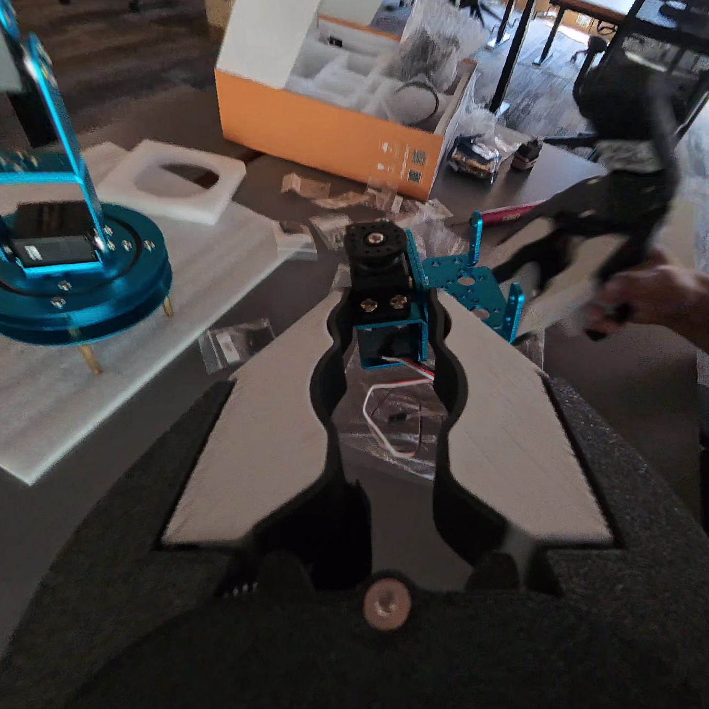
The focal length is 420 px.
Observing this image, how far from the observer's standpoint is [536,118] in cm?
265.3

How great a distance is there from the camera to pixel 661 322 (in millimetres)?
341

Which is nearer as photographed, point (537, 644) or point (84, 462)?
point (537, 644)

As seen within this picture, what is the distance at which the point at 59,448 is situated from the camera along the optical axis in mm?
301

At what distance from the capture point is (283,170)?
541 millimetres

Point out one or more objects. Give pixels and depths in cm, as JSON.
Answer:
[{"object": "blue round-based arm assembly", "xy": [60, 265], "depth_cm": 29.1}, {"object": "white foam sheet", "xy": [28, 400], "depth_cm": 31.8}, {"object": "blue bracket", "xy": [418, 318], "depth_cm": 13.7}]

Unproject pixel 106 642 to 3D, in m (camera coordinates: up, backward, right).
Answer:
(-0.035, -0.057, -0.030)

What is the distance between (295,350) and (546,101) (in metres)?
3.651

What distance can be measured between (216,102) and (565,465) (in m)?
0.722

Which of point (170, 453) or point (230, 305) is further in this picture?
point (230, 305)

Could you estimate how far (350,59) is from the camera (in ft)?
2.107

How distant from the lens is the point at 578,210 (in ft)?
0.961

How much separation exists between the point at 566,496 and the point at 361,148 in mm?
524

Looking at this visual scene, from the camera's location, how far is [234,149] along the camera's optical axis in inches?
22.00

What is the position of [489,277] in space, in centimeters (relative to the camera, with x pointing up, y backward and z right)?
(3.3, -16.8, 5.7)

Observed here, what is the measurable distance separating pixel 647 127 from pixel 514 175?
0.407 m

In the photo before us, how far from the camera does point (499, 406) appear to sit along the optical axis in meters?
0.085

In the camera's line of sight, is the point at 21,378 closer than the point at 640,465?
No
